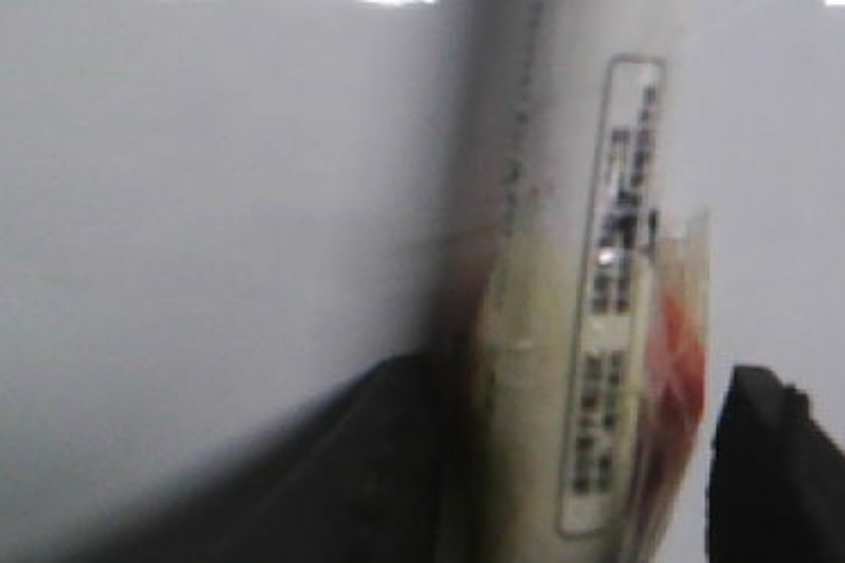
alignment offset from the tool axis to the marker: right 0.1 centimetres and up 1.7 centimetres
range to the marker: 9.9 centimetres
